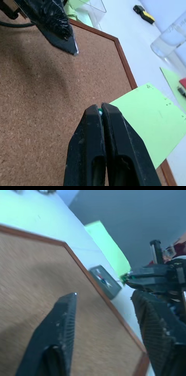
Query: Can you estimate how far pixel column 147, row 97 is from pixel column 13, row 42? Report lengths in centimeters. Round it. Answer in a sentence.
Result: Measured in 3D, the distance from pixel column 13, row 42 to pixel column 147, row 97 is 18 centimeters.
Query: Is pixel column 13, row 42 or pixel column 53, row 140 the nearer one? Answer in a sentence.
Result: Of pixel column 13, row 42 and pixel column 53, row 140, the one in front from the camera's view is pixel column 53, row 140.
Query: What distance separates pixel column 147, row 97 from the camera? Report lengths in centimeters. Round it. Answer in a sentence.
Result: The range from the camera to pixel column 147, row 97 is 15 centimeters.
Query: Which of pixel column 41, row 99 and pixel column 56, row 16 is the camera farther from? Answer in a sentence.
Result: When pixel column 41, row 99 and pixel column 56, row 16 are compared by camera distance, the farther is pixel column 41, row 99.
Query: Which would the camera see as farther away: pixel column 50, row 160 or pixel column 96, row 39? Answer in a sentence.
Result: Between pixel column 96, row 39 and pixel column 50, row 160, the one that lies farther from the camera is pixel column 96, row 39.
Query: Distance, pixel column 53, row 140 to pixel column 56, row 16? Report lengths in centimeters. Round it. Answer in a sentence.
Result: Going straight from pixel column 53, row 140 to pixel column 56, row 16 covers 12 centimeters.
